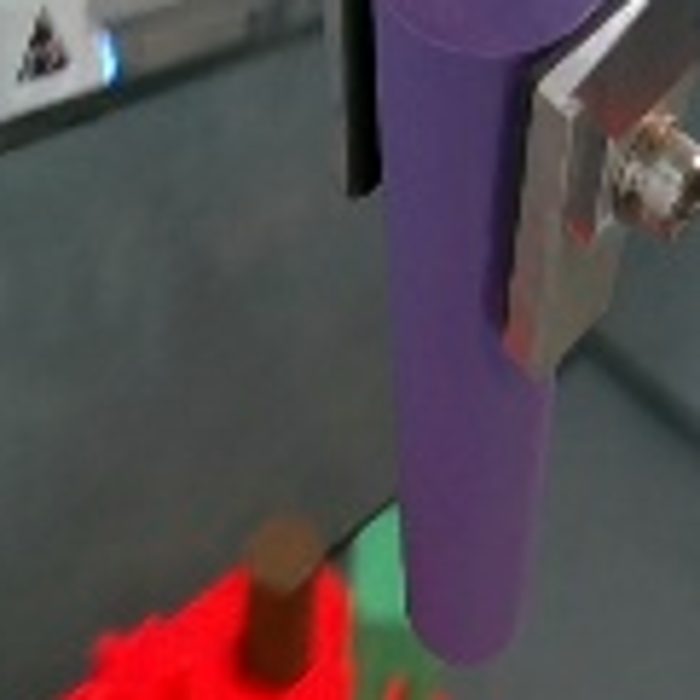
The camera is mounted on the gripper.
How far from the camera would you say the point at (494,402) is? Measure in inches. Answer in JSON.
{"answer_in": 6.1}
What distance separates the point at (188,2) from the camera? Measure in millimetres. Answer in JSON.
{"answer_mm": 1060}
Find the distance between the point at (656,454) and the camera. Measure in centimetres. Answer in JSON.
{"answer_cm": 60.1}
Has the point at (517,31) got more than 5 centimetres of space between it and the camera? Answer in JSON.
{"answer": true}
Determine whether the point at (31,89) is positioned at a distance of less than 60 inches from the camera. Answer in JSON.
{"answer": true}
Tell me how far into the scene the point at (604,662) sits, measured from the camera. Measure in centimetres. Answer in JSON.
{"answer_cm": 48.8}
